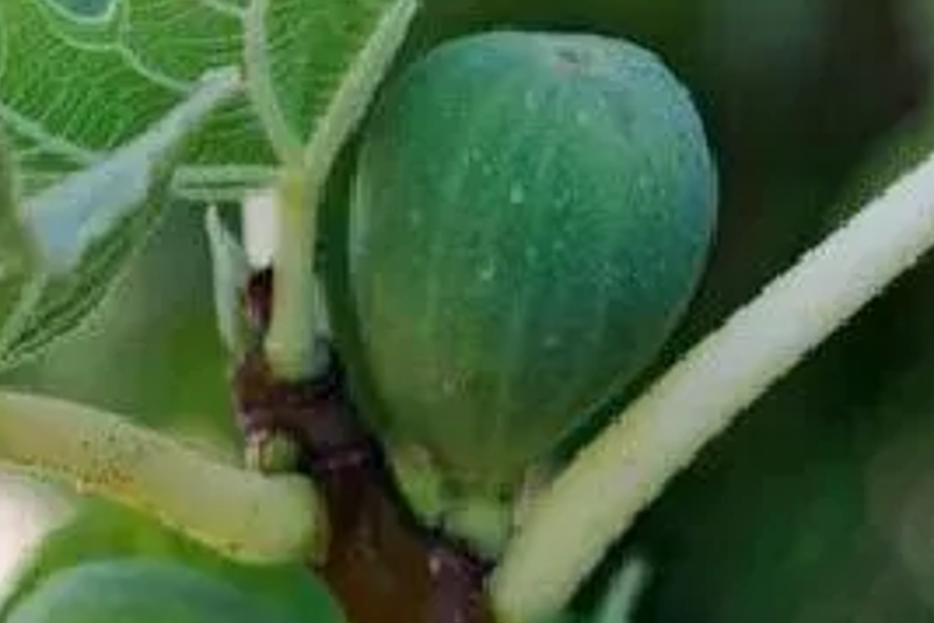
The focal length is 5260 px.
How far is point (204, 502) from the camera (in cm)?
46.2
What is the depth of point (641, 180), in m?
0.469
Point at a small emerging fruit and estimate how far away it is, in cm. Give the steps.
Position in the image: (522, 243)
Edge pixels: (446, 477), (596, 36)
Apparent size = √((596 - 446)² + (477 - 36)²) = 466 px
Physical size ≈ 4.1 cm
Depth = focal length × physical size / apparent size = 5260 × 4.1 / 466 = 46.3 cm
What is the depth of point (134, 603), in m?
0.482
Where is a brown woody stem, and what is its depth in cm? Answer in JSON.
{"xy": [400, 575], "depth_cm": 47.1}
